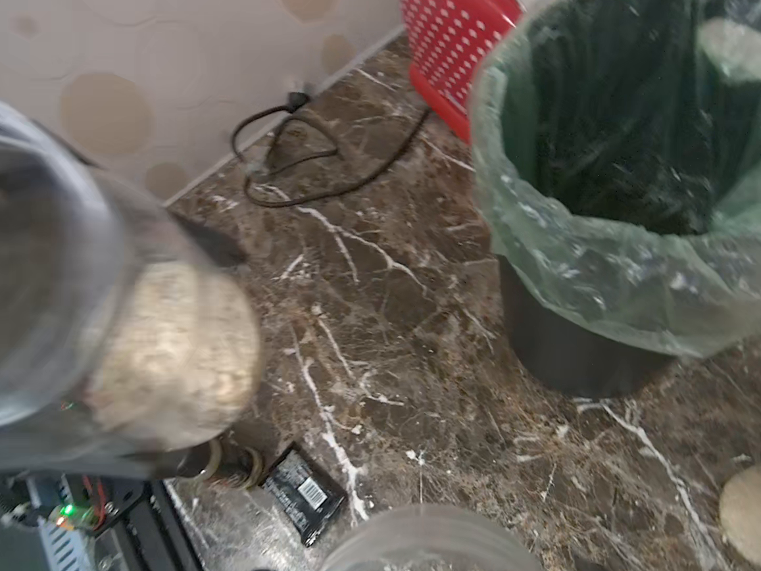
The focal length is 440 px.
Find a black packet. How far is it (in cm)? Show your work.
Location: (308, 495)
Edges: (271, 467), (329, 521)
Span in pixels = √((329 − 271)² + (521 − 467)²) = 79 px
True span ≈ 7.7 cm
Distance = focal length × true span ÷ span in pixels = 440 × 7.7 ÷ 79 = 42.9 cm
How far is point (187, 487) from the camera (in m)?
0.46
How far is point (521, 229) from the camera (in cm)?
22.8
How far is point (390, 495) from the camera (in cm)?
42.5
